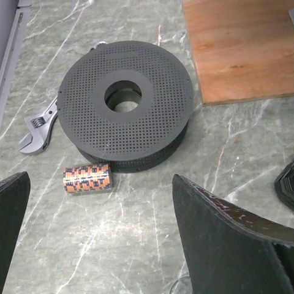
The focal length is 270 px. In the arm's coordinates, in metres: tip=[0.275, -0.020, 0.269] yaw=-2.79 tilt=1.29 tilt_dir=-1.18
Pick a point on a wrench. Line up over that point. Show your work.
Wrench: pixel (41, 128)
Going straight down, the gripper lands at: (129, 229)
Offset right in the image ≈ -0.147 m
Offset up in the image ≈ 0.165 m
Image right, in the arm's axes = (cos(yaw), sin(yaw)) = (cos(-2.79), sin(-2.79)) = (-0.939, -0.344)
Image up, in the arm's axes = (-sin(yaw), cos(yaw)) = (0.344, -0.939)
Move = offset right × image right + offset up × image up = -0.147 × (-0.939, -0.344) + 0.165 × (0.344, -0.939) = (0.195, -0.104) m
Goal = tip + move = (0.275, -0.020) + (0.195, -0.104) = (0.470, -0.124) m
Distance to move = √(0.195² + (-0.104)²) = 0.221 m
Already lined up (within 0.02 m)? 0.221 ≥ 0.02, so no
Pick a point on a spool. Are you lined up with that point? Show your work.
Spool: pixel (124, 104)
Going straight down, the gripper lands at: (129, 229)
Offset right in the image ≈ -0.005 m
Offset up in the image ≈ 0.202 m
Image right, in the arm's axes = (cos(yaw), sin(yaw)) = (cos(-2.79), sin(-2.79)) = (-0.939, -0.344)
Image up, in the arm's axes = (-sin(yaw), cos(yaw)) = (0.344, -0.939)
Move = offset right × image right + offset up × image up = -0.005 × (-0.939, -0.344) + 0.202 × (0.344, -0.939) = (0.074, -0.188) m
Goal = tip + move = (0.275, -0.020) + (0.074, -0.188) = (0.349, -0.208) m
Distance to move = √(0.074² + (-0.188)²) = 0.202 m
Lined up (within 0.02 m)? 0.202 ≥ 0.02, so no
